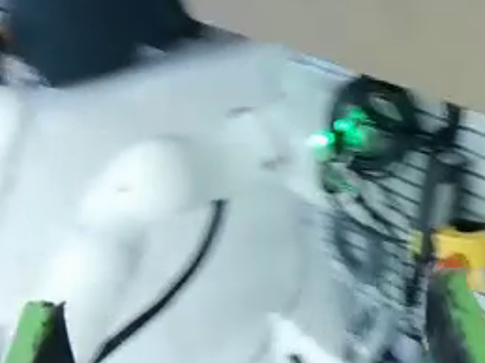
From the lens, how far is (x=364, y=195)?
99.6cm

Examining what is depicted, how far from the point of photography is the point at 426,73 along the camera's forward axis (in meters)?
0.65

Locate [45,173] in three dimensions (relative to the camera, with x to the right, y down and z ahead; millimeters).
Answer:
(-544, -18, 1811)

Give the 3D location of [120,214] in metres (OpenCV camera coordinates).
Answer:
(-0.159, 0.044, 0.869)

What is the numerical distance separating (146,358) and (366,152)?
1.11m

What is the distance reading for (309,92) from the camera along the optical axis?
1.03 metres

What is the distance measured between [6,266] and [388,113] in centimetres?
125.1

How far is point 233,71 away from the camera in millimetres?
2096

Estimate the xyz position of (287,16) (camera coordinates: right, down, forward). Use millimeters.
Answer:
(57, -210, 833)

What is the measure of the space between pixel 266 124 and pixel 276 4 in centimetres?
19.9

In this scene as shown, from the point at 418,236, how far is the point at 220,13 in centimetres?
44.1

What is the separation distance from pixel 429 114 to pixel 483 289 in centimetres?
24.4

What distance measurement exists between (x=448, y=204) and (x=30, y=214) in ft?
4.16

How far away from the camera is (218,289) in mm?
1869

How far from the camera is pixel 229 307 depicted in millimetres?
1872

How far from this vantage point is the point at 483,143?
0.81m

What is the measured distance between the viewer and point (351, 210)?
1.03 m

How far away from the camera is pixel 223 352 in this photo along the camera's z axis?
1.86 metres
